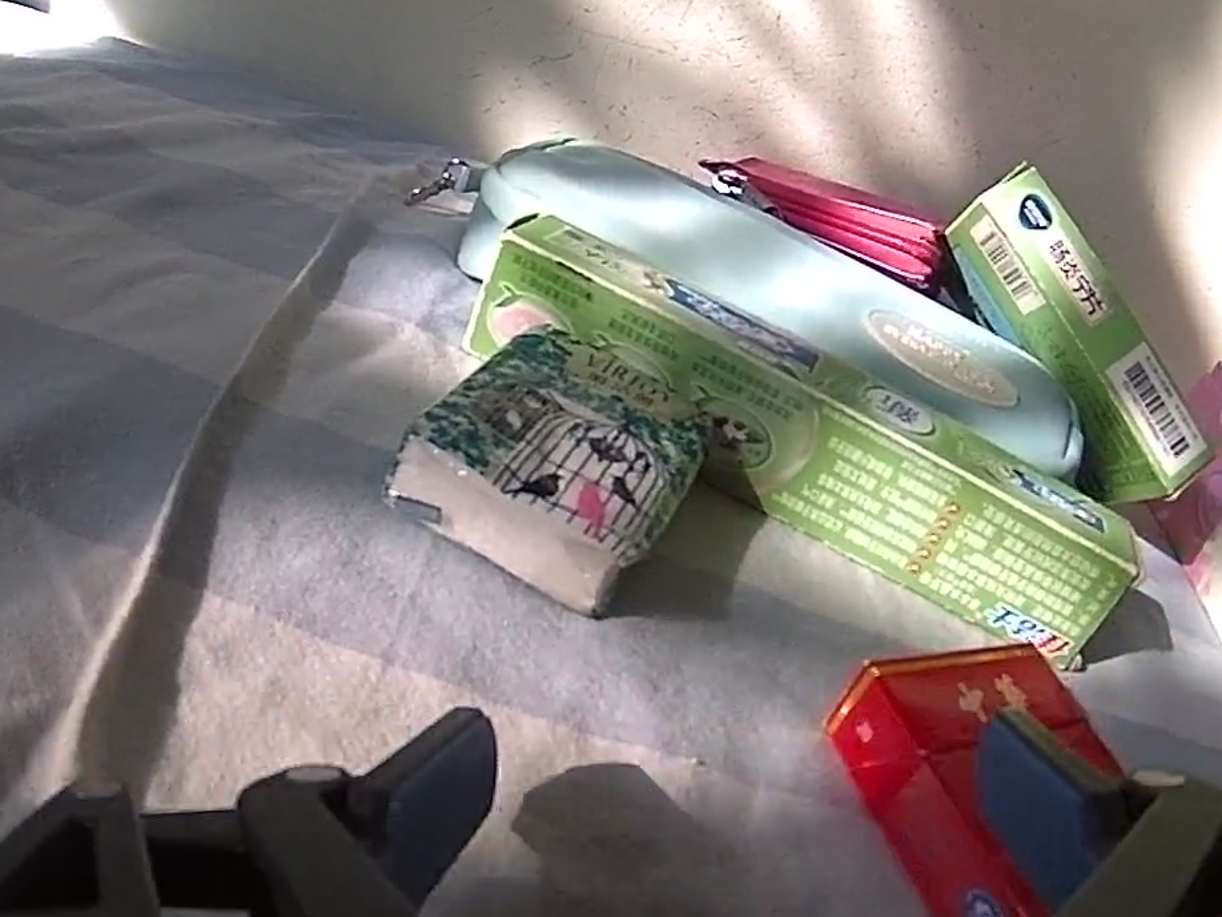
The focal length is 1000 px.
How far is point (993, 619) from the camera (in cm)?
27.3
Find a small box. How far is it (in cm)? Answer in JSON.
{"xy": [1034, 278], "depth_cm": 32.3}
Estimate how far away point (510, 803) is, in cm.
16.7
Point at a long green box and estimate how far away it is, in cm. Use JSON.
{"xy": [812, 441], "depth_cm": 26.4}
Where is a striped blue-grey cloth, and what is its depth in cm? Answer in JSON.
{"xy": [65, 357], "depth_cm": 19.9}
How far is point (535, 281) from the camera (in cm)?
26.4
